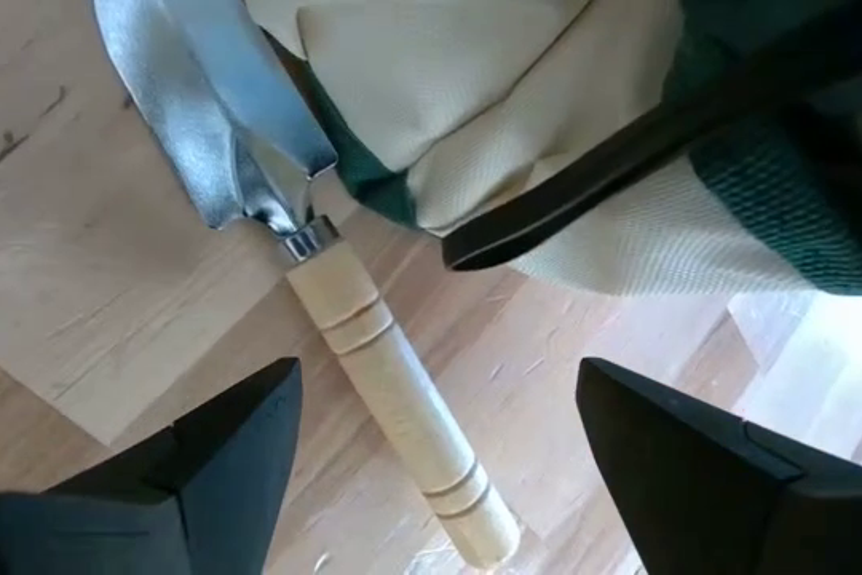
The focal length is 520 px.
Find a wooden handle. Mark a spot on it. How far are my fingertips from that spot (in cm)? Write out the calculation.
Where the fingertips would meet: pixel (452, 377), depth ≈ 10.9 cm
Wooden handle: pixel (332, 285), depth ≈ 12.6 cm
Ahead = object depth − fingertip depth = 12.6 − 10.9 = 1.7 cm
Right of the fingertips ≈ -2.7 cm
Down from the fingertips ≈ -1.9 cm
Total distance = √(ahead² + right² + down²) = √(1.7² + (-2.7)² + (-1.9)²) = 3.7 cm
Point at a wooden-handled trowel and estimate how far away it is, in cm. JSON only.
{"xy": [216, 96], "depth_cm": 11.2}
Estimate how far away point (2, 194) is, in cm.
10.0
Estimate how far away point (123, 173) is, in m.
0.110
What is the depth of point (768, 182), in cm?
6.3
